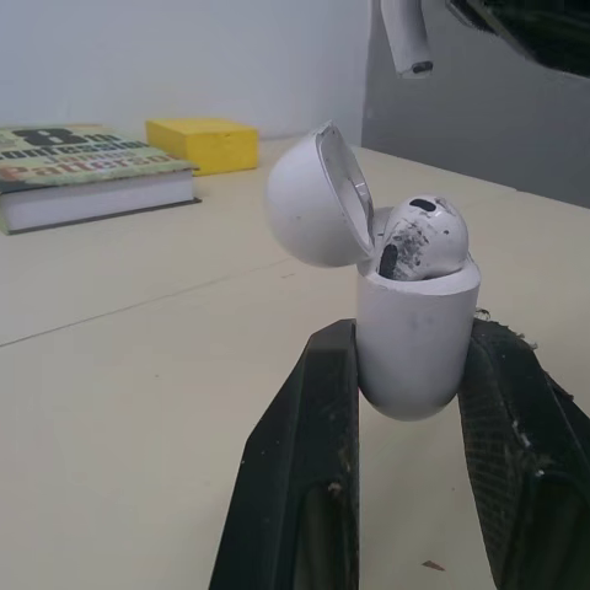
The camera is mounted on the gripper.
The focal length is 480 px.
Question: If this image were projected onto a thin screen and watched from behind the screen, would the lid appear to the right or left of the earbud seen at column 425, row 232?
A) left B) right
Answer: B

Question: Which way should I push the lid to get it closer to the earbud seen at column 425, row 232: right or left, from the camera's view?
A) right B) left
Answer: A

